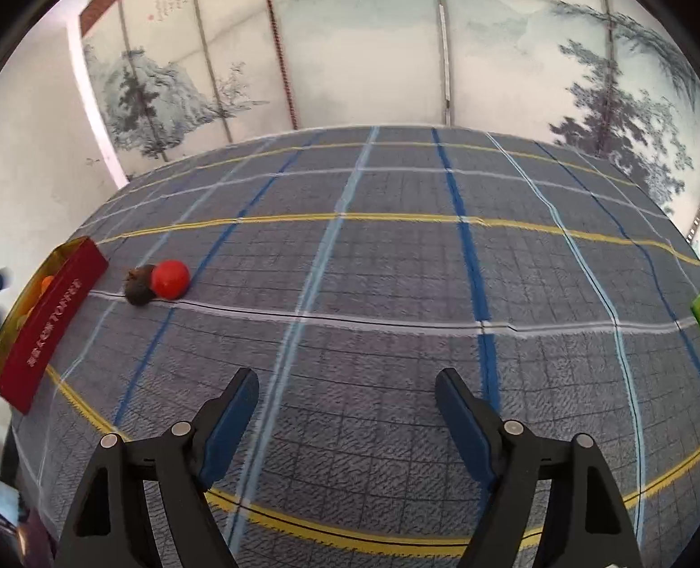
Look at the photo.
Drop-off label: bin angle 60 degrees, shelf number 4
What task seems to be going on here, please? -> Possibly picking up and sorting small items
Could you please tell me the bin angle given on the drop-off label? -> The bin angle given is 60 degrees.
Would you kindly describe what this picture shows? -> A two-fingered gripper is held over a patterned cloth with a red round object, a dark round object beside it and a red box holding orange items, in front of a screen painted with trees and mountains.
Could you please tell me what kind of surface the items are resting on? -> They are resting on a grey checked cloth with blue, yellow and white lines.
In this picture, how far from the camera is the surface at (246, 207), in cm? Round it. Answer in JSON. -> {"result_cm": 28}
